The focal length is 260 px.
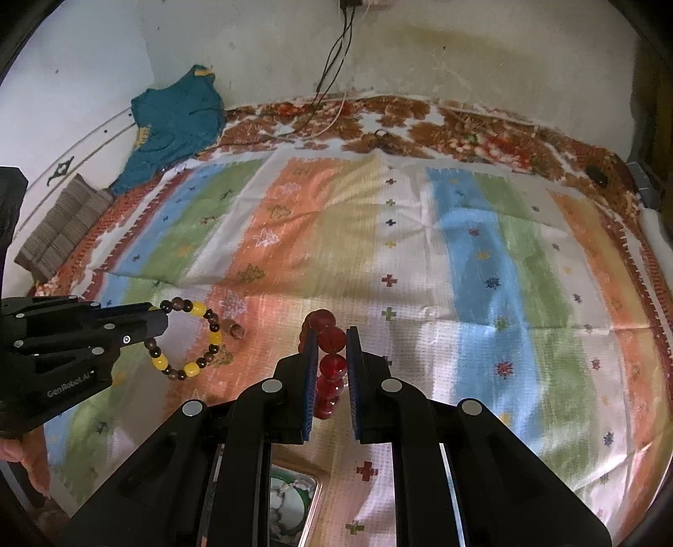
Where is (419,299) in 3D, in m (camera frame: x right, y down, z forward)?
(0.101, 0.029, 0.300)

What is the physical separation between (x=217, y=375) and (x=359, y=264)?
0.228 m

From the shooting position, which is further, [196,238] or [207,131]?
[207,131]

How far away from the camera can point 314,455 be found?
204 mm

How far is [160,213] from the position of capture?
48.4cm

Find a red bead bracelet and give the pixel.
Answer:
[330,340]

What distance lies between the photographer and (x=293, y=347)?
11.01 inches

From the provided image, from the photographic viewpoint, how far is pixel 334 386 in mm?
120

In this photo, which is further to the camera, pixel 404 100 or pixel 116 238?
pixel 404 100

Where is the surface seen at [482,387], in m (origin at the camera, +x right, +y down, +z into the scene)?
(0.155, 0.119, 0.224)

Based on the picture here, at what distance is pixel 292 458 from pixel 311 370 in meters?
0.184

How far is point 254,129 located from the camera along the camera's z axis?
2.305 ft

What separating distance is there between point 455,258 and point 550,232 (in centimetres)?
26.0

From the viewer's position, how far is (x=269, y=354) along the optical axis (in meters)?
0.275

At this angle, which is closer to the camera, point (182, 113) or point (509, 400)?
point (509, 400)

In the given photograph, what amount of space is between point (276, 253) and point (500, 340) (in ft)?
1.063

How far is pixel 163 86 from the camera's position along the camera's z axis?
2.404ft

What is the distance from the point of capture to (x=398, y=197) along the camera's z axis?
43.7cm
